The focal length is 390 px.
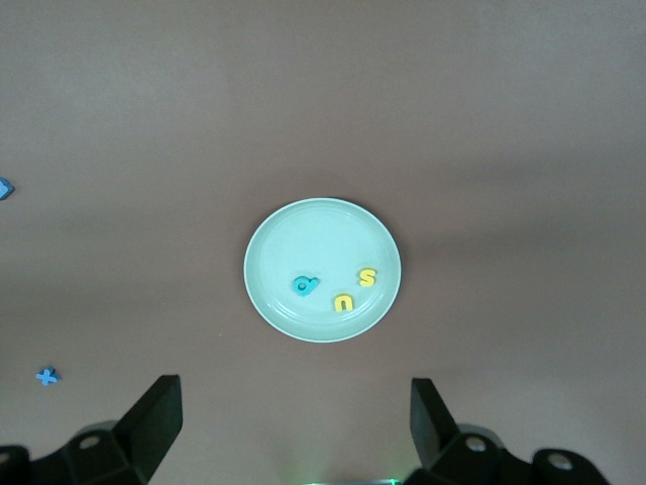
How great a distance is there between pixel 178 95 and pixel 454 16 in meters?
0.32

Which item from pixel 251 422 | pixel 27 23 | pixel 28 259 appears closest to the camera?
pixel 27 23

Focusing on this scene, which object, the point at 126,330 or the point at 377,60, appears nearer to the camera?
the point at 377,60

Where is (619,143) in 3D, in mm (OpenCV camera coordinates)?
(349, -119, 459)

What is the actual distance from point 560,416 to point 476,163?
0.42m

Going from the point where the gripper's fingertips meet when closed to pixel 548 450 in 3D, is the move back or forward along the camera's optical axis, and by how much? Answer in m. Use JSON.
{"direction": "back", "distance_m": 0.064}

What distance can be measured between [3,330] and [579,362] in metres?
0.83

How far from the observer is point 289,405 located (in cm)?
59.5

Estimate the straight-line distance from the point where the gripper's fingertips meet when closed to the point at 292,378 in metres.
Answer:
0.44

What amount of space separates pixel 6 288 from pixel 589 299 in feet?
2.63

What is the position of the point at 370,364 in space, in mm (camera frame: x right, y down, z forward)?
(66, 175, 567)

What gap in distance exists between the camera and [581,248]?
0.50m

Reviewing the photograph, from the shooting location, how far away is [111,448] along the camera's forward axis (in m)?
0.10

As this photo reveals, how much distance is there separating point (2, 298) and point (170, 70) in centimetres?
39.9

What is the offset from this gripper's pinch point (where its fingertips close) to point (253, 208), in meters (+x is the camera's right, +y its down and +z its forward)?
(-0.079, -0.104, 0.328)

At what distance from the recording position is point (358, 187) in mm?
481

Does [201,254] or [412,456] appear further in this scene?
[412,456]

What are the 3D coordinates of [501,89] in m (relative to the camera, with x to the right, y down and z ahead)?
(0.200, -0.176, 0.442)

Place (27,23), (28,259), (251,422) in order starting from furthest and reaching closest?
(251,422), (28,259), (27,23)

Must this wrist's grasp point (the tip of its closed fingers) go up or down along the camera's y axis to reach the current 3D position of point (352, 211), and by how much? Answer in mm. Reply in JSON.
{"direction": "up", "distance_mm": 99}

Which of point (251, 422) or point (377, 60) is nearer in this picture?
point (377, 60)

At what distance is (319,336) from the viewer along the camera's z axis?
0.53 m

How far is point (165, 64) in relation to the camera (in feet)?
1.44

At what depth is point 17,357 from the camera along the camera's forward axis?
57.2 centimetres

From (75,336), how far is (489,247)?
1.937 ft

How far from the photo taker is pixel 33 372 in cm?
58.0

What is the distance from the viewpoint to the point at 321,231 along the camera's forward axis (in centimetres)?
49.6
